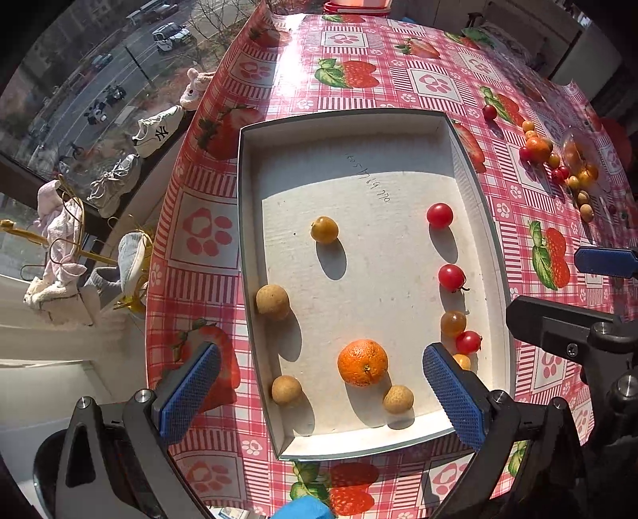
In terms of depth, which comes first from the camera: the surface at <115, 274> or the surface at <494, 325>? Answer in a sentence.
The surface at <494, 325> is closer.
depth check: the surface at <433, 97> vs the surface at <221, 442>, which is farther
Answer in a sentence.
The surface at <433, 97> is further.
Work out how far the surface at <433, 97> is from the surface at <115, 274>. Tell me briefly.
Approximately 0.88 m.
Report the depth value at the surface at <179, 214>. Answer in a sentence.
I'd say 0.18 m.
From where this photo was taken, how far away is the surface at <402, 67>? Answer in a sentence.
It's 0.26 m away.
Let me know the depth of the surface at <407, 270>. Tell me briefly.
Somewhere near 0.20 m.
